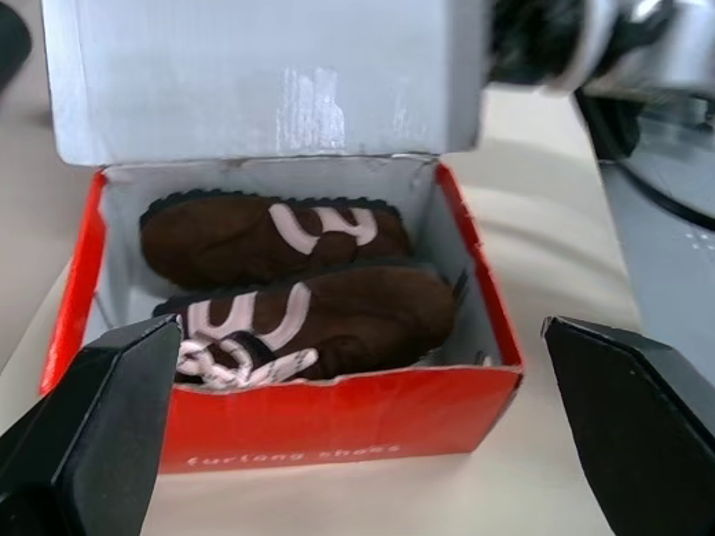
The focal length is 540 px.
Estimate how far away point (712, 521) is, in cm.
6.1
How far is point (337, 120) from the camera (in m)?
0.283
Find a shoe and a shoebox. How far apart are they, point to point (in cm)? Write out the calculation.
Shoe: pixel (208, 241), depth ≈ 29.1 cm
Shoebox: pixel (330, 87), depth ≈ 27.8 cm
Difference across the image ≈ 10.2 cm
Depth difference = 29.1 - 27.8 = 1.3 cm
Straight-line distance = √(difference across the image² + depth difference²) = √(10.2² + 1.3²) = 10.3 cm
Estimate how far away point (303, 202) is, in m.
0.309
